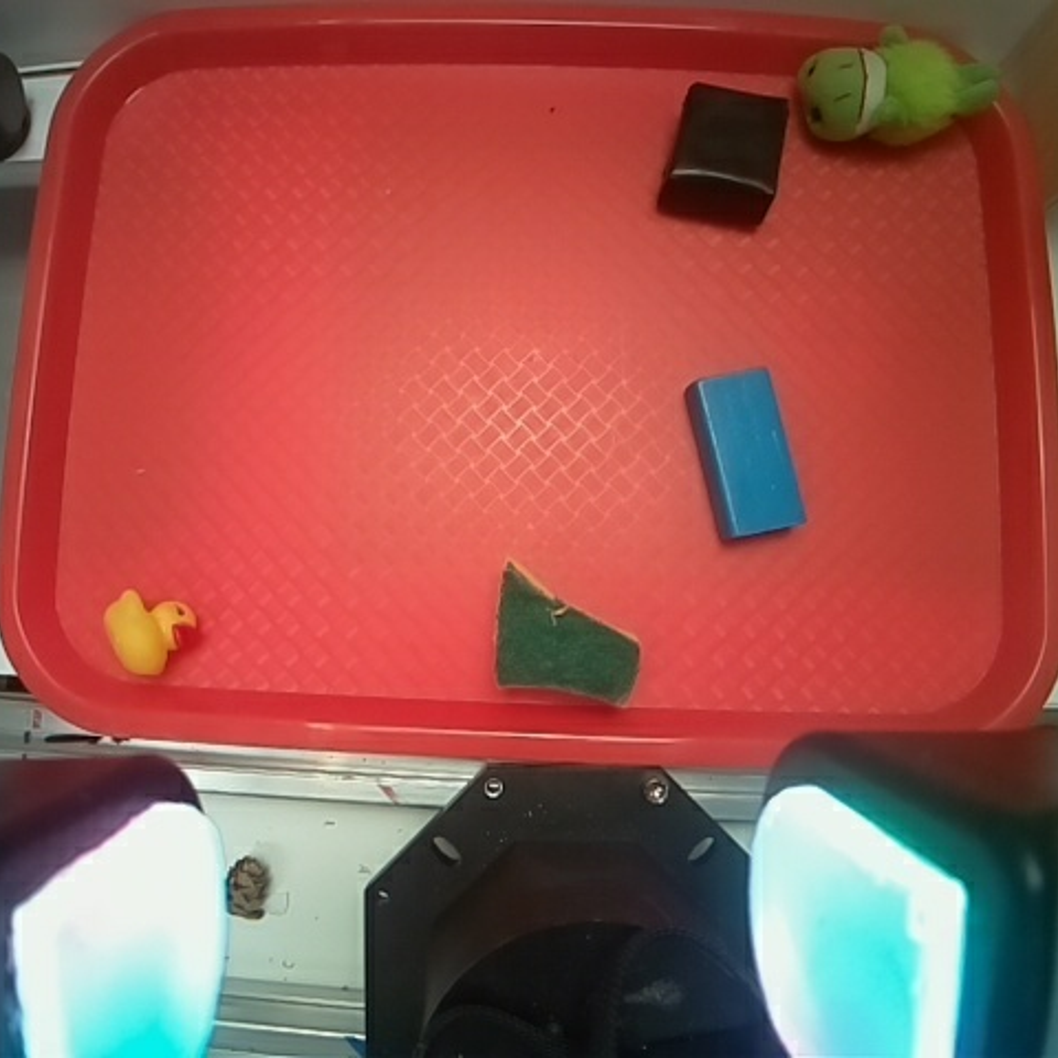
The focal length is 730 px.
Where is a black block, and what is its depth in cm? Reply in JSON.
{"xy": [724, 153], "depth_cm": 29.3}
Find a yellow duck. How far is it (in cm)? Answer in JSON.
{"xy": [144, 635], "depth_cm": 27.1}
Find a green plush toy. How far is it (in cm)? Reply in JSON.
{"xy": [887, 91], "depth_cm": 28.6}
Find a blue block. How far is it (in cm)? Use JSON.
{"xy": [746, 452], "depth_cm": 28.4}
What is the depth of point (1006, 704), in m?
0.268
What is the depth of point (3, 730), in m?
0.286
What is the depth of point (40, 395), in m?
0.292
